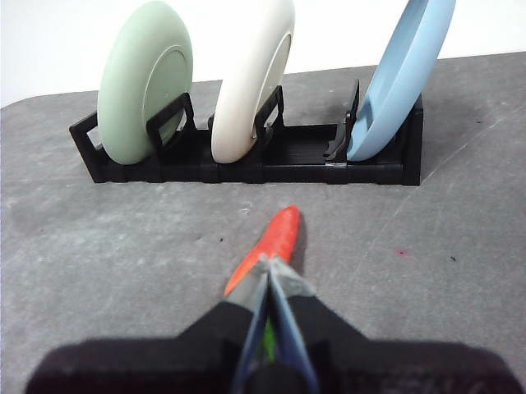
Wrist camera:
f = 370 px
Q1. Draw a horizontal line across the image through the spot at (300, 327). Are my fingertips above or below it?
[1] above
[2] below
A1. [1]

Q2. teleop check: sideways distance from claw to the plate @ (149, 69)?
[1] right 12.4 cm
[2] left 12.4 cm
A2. [2]

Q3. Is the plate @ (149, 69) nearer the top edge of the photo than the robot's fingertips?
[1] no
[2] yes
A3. [2]

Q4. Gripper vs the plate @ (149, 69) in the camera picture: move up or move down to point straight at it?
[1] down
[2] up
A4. [2]

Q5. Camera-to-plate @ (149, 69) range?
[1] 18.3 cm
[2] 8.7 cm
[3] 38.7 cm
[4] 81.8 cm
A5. [3]

